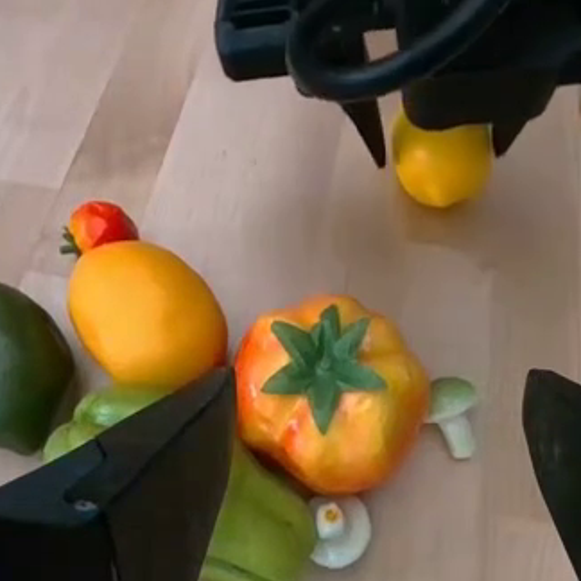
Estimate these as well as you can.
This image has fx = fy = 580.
**Question:** If an outpainting tool extended the scene outward past the orange pepper @ x=330, y=370, away from the lemon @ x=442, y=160, which border would grow, right or left?
[A] left
[B] right
**Answer:** [A] left

**Question:** Starting above the lemon, does the gripper need to move right in the image to reach the orange pepper @ x=330, y=370?
[A] yes
[B] no
**Answer:** [B] no

**Question:** If the photo is trimmed a little at a time from the bottom, which of the lemon or the orange pepper @ x=330, y=370 gets cut off first?
[A] the orange pepper
[B] the lemon
**Answer:** [A] the orange pepper

